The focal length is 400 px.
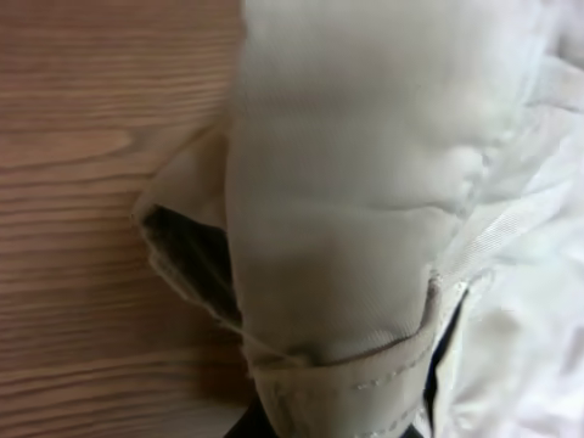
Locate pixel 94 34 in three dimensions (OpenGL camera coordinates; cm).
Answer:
(-10.8, 10.1, -22.6)

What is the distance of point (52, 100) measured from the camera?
0.223 metres

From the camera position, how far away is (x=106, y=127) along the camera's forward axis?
0.225m

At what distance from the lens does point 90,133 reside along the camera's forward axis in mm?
224

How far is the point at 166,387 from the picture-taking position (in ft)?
0.728

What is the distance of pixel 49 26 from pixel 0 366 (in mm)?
181

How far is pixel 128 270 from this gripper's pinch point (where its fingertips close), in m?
0.160

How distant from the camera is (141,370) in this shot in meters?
0.221

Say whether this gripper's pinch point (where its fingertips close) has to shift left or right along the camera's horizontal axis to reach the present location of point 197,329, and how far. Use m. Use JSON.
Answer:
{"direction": "left", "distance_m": 0.060}

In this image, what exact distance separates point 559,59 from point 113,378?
321 mm

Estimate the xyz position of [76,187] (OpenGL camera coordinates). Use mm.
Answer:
(-115, 17, -222)

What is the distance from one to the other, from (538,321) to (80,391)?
0.254 metres

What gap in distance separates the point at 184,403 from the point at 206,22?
0.216m

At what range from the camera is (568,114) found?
0.226 meters

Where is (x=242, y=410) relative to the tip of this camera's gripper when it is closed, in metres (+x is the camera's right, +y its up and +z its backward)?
(-0.035, -0.074, -0.131)

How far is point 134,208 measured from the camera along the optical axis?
0.224m

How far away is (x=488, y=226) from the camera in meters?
0.204

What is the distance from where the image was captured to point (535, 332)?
0.211m

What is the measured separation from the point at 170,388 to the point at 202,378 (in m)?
0.017

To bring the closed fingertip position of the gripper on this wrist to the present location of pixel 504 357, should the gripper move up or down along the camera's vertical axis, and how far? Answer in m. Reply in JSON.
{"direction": "down", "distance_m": 0.042}

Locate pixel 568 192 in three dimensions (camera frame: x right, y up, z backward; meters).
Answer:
(0.168, 0.016, -0.224)

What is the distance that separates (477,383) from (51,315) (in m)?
0.230
